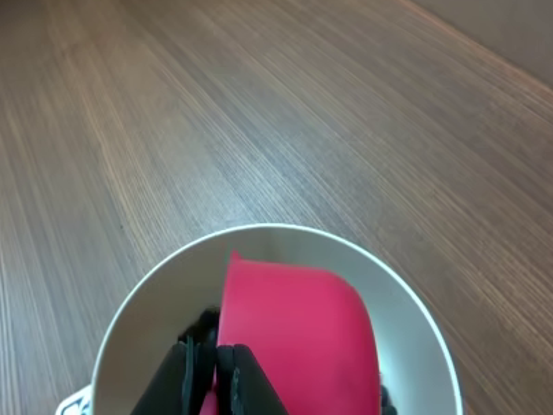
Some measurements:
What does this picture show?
A dark gripper holds a bright pink object over a white round container on a brown wood-grain surface.
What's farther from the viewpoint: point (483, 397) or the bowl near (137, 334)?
point (483, 397)
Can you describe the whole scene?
A white round container sits on a brown wood-grain surface, with a bright pink, curved object in or just above it. The dark fingers of a gripper reach in from the bottom of the view and appear to hold the pink object. The rest of the surface in view is mostly empty, with a plain greyish-brown area in the top right corner.
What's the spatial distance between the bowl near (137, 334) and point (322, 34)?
38.5 centimeters
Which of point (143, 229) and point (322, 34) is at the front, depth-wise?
point (143, 229)
